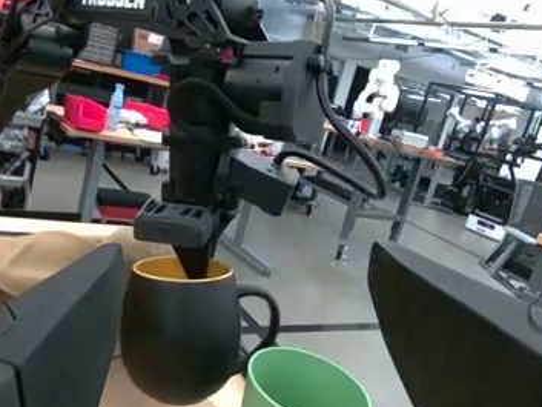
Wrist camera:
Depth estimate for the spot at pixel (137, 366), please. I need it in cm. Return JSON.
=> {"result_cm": 39.3}
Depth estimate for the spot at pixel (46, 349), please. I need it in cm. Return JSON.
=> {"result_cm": 6.3}
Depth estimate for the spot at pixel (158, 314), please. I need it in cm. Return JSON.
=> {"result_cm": 37.8}
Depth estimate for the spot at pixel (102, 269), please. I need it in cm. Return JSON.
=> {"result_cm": 8.6}
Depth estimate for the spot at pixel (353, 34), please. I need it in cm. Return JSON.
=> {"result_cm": 554.7}
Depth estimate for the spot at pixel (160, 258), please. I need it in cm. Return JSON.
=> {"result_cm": 43.9}
